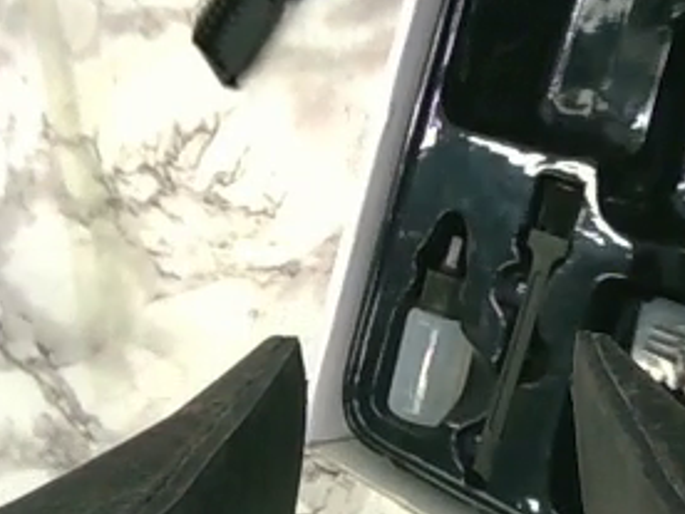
closest between the spot at (x=485, y=204) and the spot at (x=105, y=40) ... the spot at (x=485, y=204)
the spot at (x=586, y=162) depth value ... 24.2 centimetres
dist the spot at (x=485, y=204) to the spot at (x=105, y=40) ... 29.9 centimetres
depth to the spot at (x=80, y=229) ... 50.6 centimetres
the spot at (x=21, y=100) depth ... 55.7 centimetres
Distance (the spot at (x=586, y=162), the spot at (x=636, y=477)) ... 16.4 centimetres
3D distance between the spot at (x=321, y=115) and the spot at (x=80, y=229) ... 17.4 centimetres
